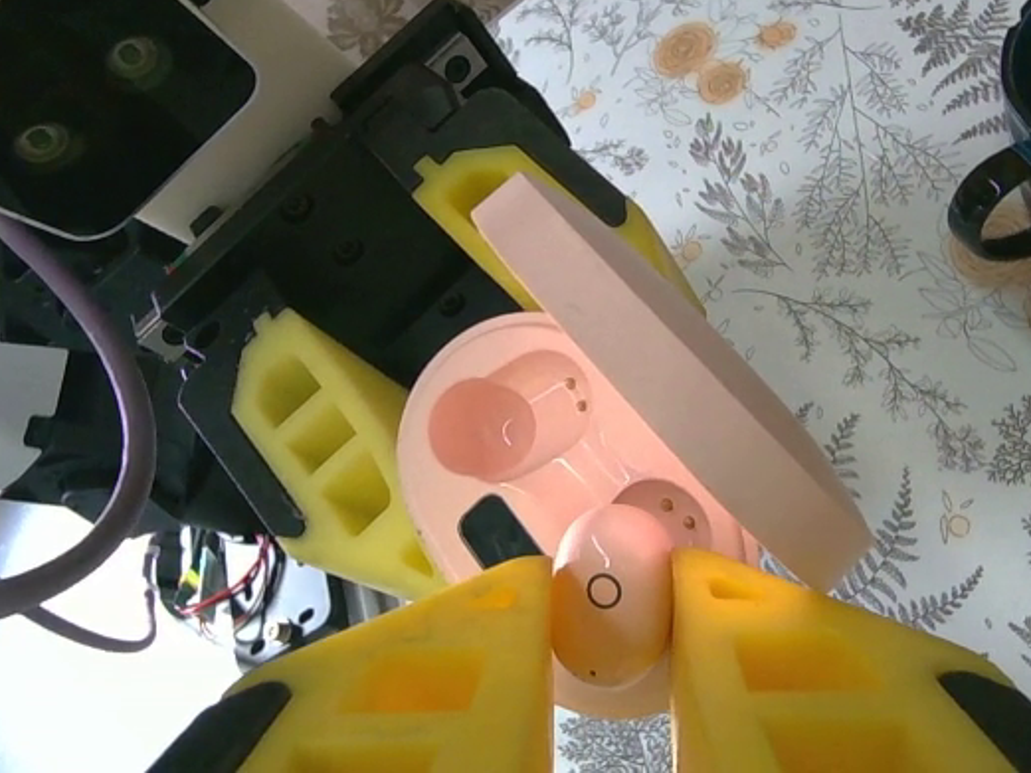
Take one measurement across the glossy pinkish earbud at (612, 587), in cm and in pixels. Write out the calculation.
True size ≈ 2.0 cm
Edges: (612, 505), (612, 685)
Size in pixels = 685 - 505 = 180 px
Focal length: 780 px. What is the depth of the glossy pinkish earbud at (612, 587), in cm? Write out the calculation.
Distance = focal length · true size / size in pixels = 780 · 2.0 / 180 = 8.7 cm
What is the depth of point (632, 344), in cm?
7.4
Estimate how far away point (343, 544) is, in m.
0.120
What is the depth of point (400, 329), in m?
0.174
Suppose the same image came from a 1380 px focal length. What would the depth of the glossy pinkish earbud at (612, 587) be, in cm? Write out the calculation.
Distance = focal length · true size / size in pixels = 1380 · 2.0 / 180 = 15.3 cm
